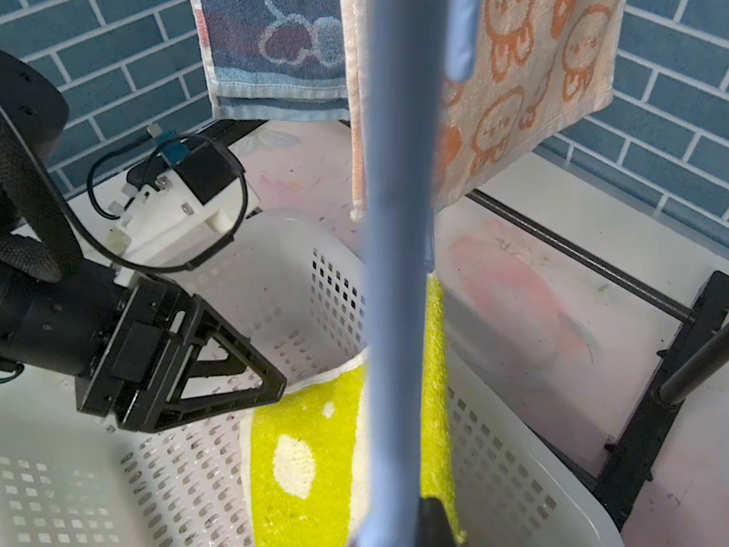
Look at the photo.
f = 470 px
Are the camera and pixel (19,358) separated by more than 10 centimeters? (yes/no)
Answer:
Yes.
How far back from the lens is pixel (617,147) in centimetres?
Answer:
52.7
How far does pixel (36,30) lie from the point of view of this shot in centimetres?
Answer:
52.8
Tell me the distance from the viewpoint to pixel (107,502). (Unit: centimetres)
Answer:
36.4
